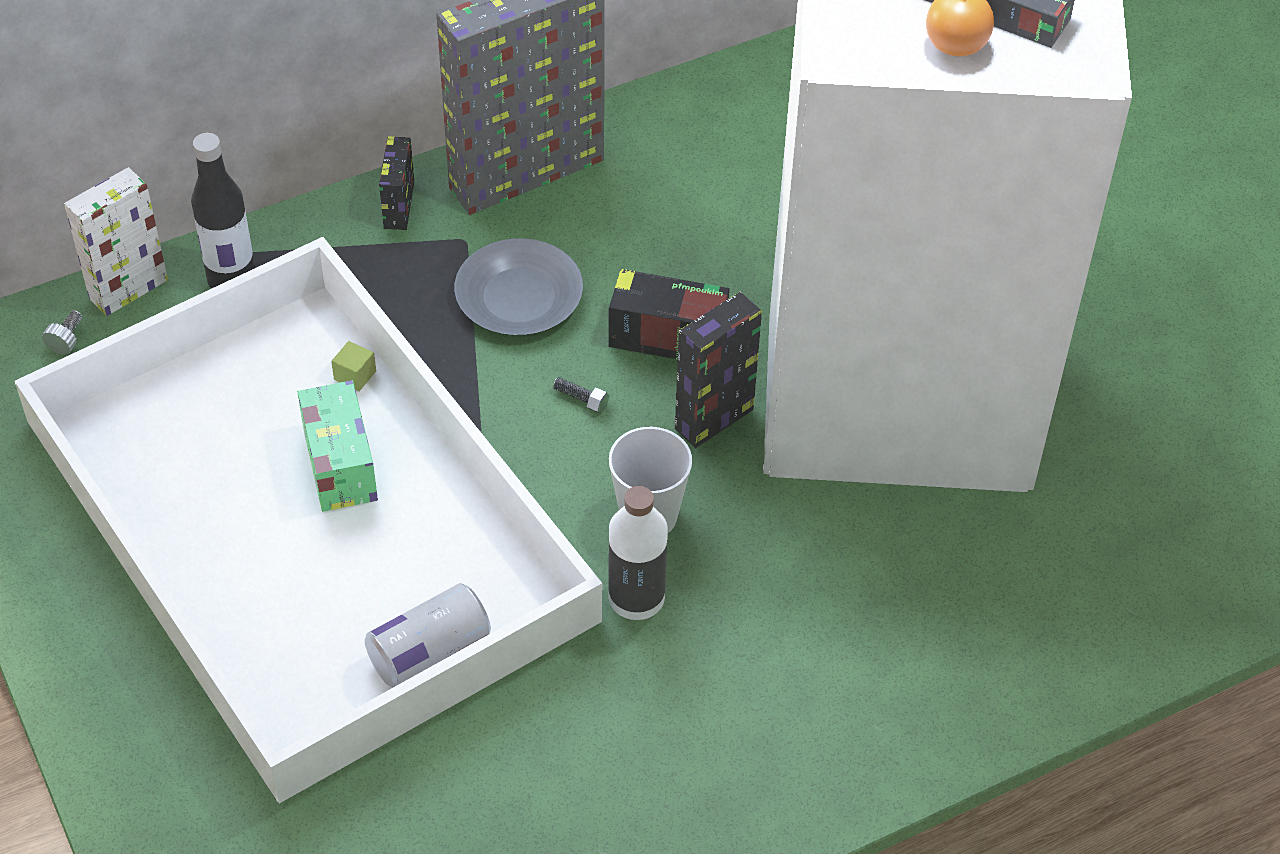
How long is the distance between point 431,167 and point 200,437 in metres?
0.501

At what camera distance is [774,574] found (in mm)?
2558

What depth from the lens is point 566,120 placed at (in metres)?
2.852

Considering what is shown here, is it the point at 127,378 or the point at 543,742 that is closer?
the point at 543,742

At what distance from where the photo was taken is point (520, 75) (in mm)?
2750

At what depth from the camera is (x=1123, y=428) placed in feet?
8.831

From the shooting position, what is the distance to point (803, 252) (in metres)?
2.339

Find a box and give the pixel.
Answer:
[717, 369]

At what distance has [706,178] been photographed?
2930mm

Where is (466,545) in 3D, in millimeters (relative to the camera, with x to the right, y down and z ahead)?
(-193, 132, 2572)

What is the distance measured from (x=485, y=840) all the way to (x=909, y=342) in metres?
0.682

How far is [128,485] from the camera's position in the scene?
2.616 m

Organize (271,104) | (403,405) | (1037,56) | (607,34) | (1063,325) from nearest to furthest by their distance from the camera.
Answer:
1. (1037,56)
2. (1063,325)
3. (403,405)
4. (271,104)
5. (607,34)

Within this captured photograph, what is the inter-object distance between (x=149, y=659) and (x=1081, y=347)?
114.8 centimetres

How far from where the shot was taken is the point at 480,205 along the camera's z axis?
2.882 m

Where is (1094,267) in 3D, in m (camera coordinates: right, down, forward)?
(0.561, -0.197, 2.846)

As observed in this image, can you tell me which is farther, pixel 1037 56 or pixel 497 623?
pixel 497 623

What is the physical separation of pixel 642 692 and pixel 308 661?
14.18 inches
